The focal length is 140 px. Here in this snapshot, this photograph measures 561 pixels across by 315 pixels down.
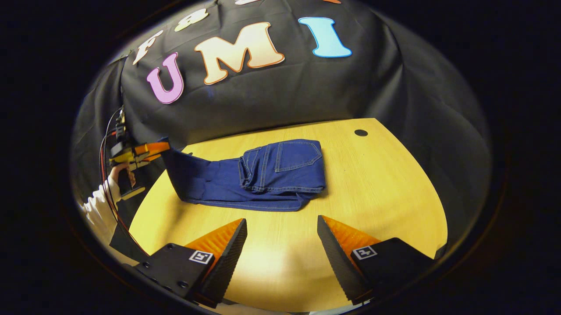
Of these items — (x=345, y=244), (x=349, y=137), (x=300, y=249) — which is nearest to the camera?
(x=345, y=244)

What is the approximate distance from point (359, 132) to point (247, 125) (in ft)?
1.665

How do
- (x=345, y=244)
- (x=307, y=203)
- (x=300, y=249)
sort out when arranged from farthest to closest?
(x=307, y=203) → (x=300, y=249) → (x=345, y=244)

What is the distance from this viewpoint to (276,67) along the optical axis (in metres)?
0.442

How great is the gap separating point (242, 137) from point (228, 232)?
59.8 cm

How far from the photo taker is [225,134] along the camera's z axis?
2.198 ft

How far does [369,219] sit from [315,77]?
59.2 cm

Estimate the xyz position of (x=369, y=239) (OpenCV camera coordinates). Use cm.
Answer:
(7.4, 7.5, 8.3)

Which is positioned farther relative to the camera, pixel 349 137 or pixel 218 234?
pixel 349 137

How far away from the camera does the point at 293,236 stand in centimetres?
26.9

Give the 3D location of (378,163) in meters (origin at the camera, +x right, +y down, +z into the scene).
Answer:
(0.310, 0.011, 0.374)

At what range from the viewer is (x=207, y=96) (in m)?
0.513

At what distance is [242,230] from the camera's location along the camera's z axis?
0.125m

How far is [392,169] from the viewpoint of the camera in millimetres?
341

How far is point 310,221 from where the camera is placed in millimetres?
292

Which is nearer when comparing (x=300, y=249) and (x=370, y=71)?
(x=300, y=249)

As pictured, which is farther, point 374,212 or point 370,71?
point 370,71

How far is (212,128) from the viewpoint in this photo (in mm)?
638

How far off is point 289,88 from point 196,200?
596mm

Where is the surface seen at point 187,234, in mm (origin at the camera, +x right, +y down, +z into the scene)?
(-279, 250, 292)

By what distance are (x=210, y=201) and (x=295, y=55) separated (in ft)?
2.219

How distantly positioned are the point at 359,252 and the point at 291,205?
0.270 meters

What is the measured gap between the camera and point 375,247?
6.4 cm
